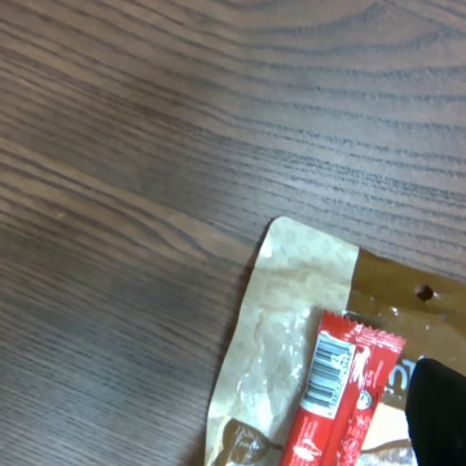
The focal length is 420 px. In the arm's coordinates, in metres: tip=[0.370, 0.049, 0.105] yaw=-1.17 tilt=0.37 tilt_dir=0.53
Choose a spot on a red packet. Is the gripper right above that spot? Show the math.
Red packet: at (357, 350)
Where the gripper would land: (189, 282)
Offset right in the image ~ 0.071 m
Offset up in the image ~ -0.020 m
Image right, in the arm's axes = (cos(yaw), sin(yaw)) = (cos(-1.17), sin(-1.17)) = (0.390, -0.921)
Image up, in the arm's axes = (-sin(yaw), cos(yaw)) = (0.921, 0.390)
Move = offset right * image right + offset up * image up = 0.071 * (0.390, -0.921) + (-0.020) * (0.921, 0.390) = (0.009, -0.073) m
Goal = tip + move = (0.370, 0.049) + (0.009, -0.073) = (0.379, -0.024) m
Length of the move = sqrt(0.009**2 + (-0.073)**2) = 0.074 m
Lined up (within 0.02 m)? 0.074 >= 0.02, so no
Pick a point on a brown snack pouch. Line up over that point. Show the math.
Brown snack pouch: at (465, 329)
Where the gripper would land: (189, 282)
Offset right in the image ~ 0.126 m
Offset up in the image ~ -0.018 m
Image right, in the arm's axes = (cos(yaw), sin(yaw)) = (cos(-1.17), sin(-1.17)) = (0.390, -0.921)
Image up, in the arm's axes = (-sin(yaw), cos(yaw)) = (0.921, 0.390)
Move = offset right * image right + offset up * image up = 0.126 * (0.390, -0.921) + (-0.018) * (0.921, 0.390) = (0.033, -0.123) m
Goal = tip + move = (0.370, 0.049) + (0.033, -0.123) = (0.403, -0.074) m
Length of the move = sqrt(0.033**2 + (-0.123)**2) = 0.127 m
Lined up before the move (within 0.02 m)? 0.127 >= 0.02, so no
